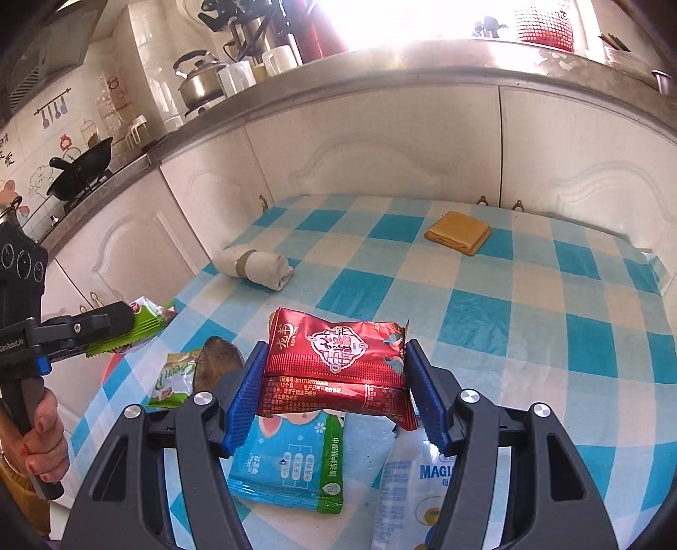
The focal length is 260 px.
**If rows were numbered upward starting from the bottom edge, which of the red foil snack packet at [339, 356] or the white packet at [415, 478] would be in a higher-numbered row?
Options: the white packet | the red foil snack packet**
the red foil snack packet

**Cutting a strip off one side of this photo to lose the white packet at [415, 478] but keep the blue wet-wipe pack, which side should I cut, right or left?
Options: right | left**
right

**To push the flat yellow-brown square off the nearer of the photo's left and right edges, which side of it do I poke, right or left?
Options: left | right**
left

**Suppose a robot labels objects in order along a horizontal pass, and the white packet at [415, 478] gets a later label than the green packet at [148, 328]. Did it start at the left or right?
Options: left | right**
left

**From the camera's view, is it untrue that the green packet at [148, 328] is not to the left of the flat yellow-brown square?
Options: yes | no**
yes

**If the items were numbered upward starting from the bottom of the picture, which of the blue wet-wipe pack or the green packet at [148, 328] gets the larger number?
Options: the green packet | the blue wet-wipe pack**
the green packet

